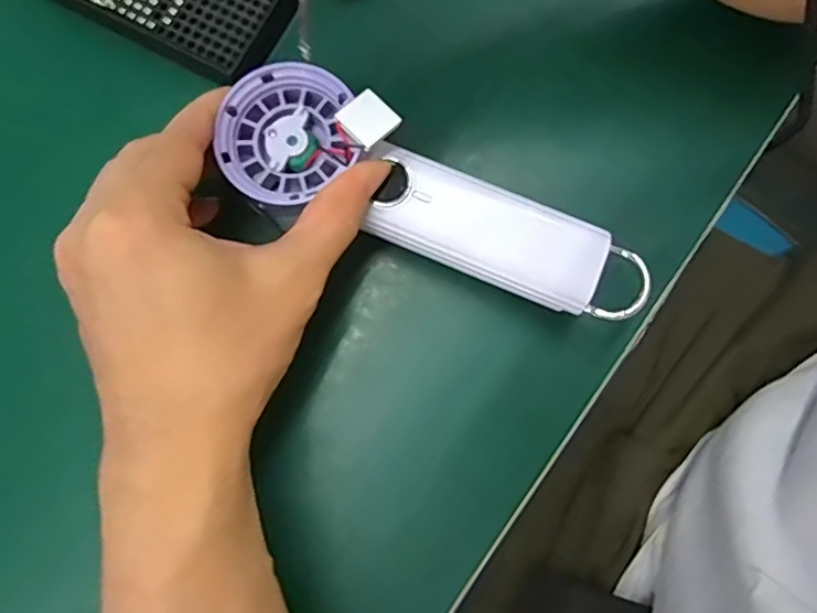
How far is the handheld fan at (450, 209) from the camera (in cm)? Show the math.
Opposite edges: (221, 107), (643, 309)
Real size ≈ 19.9 cm
Size in pixels = √((643 - 221)² + (309 - 107)²) = 468 px
Focal length ≈ 630 px
Depth = focal length × real size / size in pixels = 630 × 19.9 / 468 = 26.8 cm
